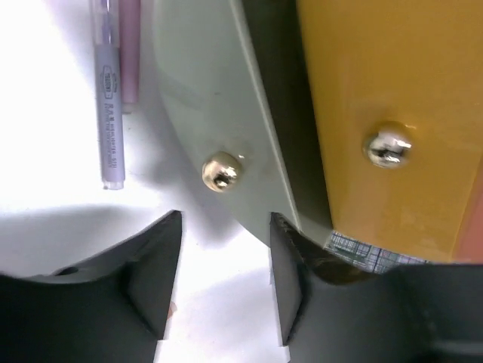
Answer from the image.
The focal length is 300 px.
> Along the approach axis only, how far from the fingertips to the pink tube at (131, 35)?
3.6 inches
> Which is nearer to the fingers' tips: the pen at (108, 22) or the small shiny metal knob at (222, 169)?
The small shiny metal knob
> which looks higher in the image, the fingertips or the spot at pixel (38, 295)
The fingertips
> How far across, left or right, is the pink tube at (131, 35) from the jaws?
2.2 inches left
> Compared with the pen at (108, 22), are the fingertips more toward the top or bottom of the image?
Bottom
